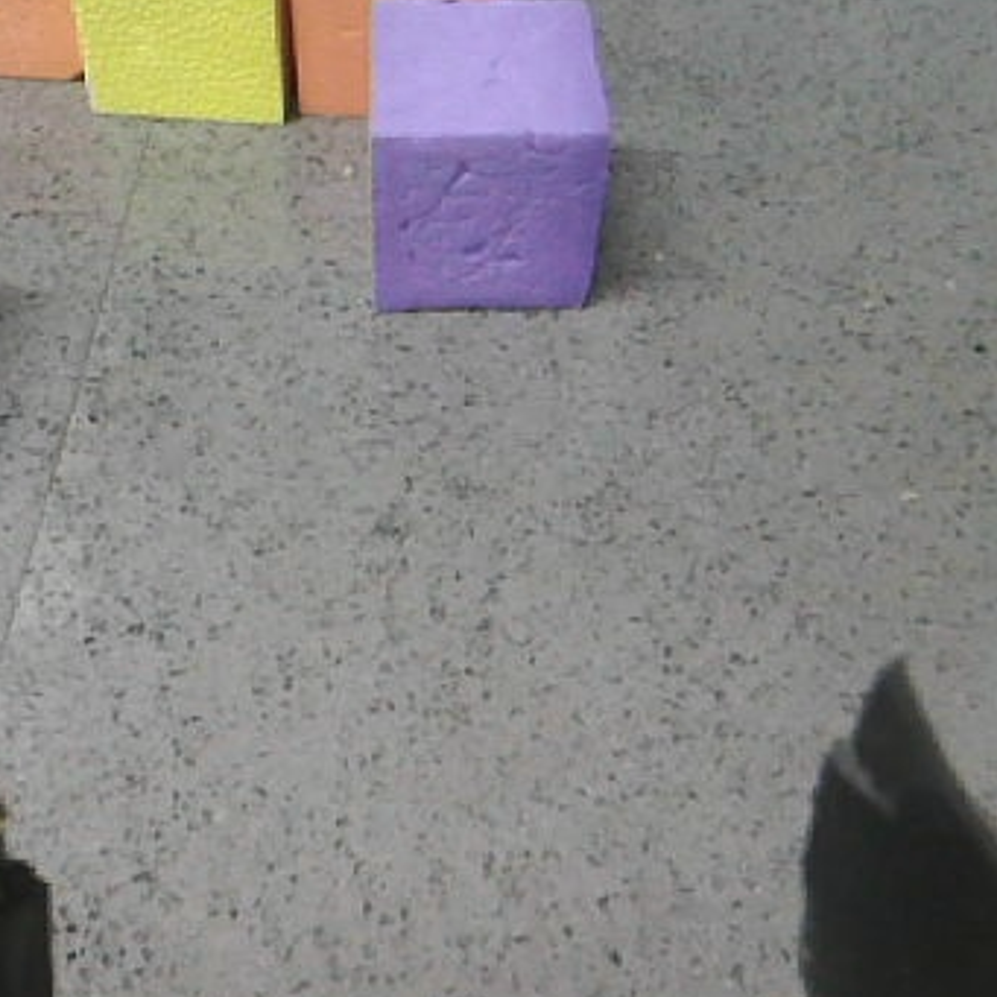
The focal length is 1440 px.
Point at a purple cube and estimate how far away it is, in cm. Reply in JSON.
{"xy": [489, 127], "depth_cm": 34.8}
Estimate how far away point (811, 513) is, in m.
0.35
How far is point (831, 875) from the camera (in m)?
0.11
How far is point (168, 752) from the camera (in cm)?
31.0
